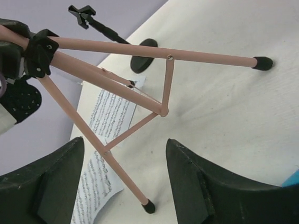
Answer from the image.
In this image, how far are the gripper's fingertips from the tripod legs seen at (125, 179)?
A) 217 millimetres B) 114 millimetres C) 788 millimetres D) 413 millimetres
A) 217 millimetres
